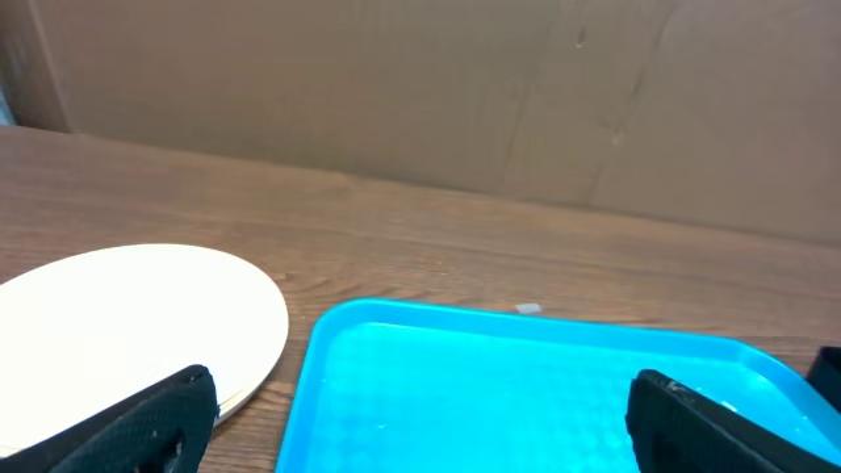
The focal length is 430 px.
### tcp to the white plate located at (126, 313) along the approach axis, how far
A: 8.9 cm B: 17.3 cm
B: 17.3 cm

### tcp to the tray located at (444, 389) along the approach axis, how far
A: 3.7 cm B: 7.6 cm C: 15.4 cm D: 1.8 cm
C: 15.4 cm

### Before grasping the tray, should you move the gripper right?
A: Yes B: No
A: Yes

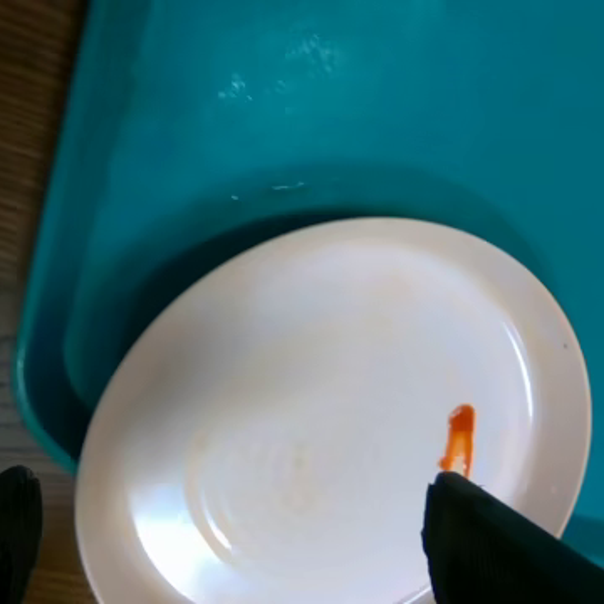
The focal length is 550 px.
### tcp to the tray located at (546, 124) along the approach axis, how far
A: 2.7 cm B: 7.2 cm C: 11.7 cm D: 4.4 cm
C: 11.7 cm

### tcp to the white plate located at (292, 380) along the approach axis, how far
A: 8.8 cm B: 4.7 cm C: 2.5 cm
A: 8.8 cm

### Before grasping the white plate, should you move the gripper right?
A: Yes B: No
A: Yes

